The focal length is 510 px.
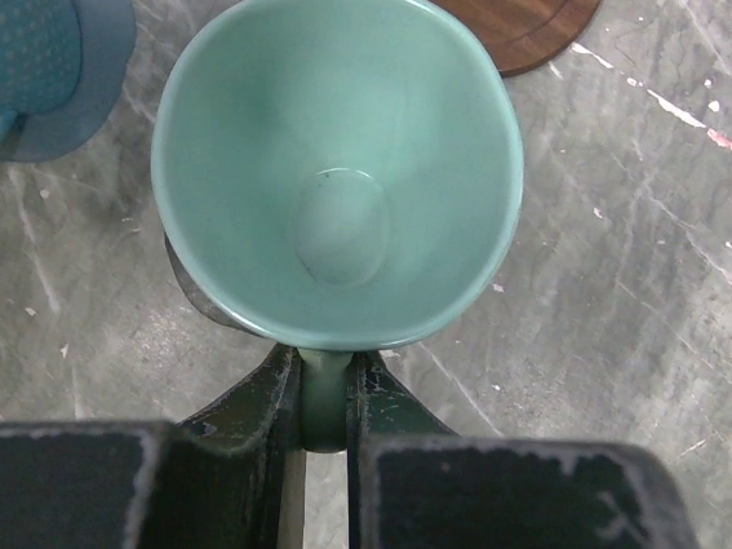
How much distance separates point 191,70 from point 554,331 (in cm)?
15.3

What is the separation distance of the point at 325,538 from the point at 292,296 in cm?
11.6

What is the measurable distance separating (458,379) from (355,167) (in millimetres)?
89

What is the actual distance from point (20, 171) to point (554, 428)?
231mm

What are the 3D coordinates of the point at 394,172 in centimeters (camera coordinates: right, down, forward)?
(0.9, -3.2, 16.0)

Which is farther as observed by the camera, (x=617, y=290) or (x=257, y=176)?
(x=617, y=290)

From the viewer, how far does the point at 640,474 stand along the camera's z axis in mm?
33

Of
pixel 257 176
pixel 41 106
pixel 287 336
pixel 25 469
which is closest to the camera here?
pixel 25 469

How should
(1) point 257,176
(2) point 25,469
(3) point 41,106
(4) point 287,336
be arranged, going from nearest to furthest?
(2) point 25,469 → (4) point 287,336 → (1) point 257,176 → (3) point 41,106

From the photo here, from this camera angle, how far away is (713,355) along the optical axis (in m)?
0.193

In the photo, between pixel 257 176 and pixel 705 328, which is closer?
pixel 257 176

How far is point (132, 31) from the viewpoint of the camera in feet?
0.629

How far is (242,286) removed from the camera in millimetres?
122

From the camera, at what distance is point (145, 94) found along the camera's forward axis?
19.3 cm

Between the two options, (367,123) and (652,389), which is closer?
(367,123)

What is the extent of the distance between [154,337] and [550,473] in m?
0.188

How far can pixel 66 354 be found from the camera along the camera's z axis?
19.5 cm

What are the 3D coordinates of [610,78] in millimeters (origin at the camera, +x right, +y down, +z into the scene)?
(92, -74, 192)

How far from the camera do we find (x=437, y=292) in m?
0.120

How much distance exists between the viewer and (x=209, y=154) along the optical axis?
0.134m

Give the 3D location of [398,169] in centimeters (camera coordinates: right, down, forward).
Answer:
(1.0, -3.3, 15.9)

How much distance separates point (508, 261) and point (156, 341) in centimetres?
13.9

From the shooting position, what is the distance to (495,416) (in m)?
0.194
